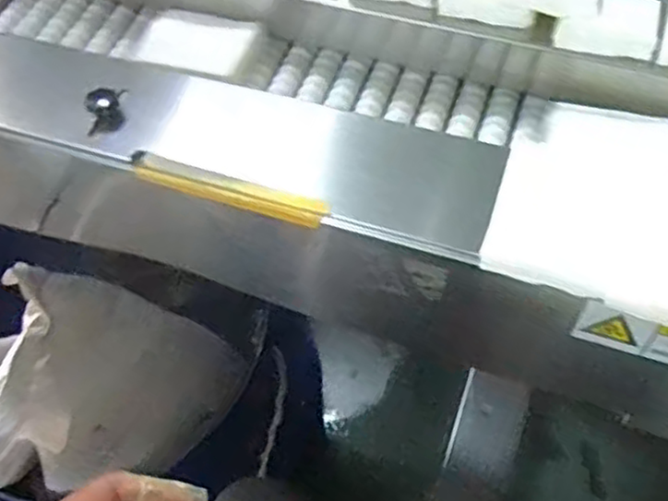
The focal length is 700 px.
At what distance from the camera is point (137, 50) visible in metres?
0.637

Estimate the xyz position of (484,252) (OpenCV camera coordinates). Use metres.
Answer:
(0.091, 0.001, 0.424)

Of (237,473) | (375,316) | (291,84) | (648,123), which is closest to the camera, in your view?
(648,123)

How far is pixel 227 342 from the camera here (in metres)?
1.002

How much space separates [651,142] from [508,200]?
0.522ft

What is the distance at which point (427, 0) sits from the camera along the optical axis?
0.560 metres

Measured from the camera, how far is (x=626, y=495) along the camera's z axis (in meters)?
1.219

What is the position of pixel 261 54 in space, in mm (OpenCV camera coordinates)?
(-66, -177, 634)

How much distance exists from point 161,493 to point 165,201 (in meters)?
0.533

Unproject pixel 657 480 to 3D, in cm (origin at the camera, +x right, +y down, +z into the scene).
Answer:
(55.4, 39.3, 119.5)

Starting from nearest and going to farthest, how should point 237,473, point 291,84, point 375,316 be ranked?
point 291,84 → point 237,473 → point 375,316

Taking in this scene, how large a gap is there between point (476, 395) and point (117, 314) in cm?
61.2

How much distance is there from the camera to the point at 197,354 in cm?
94.5

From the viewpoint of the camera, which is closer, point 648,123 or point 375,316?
point 648,123

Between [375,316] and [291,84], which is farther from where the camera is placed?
[375,316]

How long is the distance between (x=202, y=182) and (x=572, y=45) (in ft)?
0.968

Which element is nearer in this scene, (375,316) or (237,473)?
(237,473)

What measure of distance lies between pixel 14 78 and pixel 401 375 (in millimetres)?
992

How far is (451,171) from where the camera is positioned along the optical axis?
23.22 inches

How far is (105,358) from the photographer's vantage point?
0.818 metres

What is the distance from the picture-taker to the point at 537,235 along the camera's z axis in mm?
430

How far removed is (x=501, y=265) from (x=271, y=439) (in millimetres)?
688

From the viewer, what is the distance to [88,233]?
0.830 meters
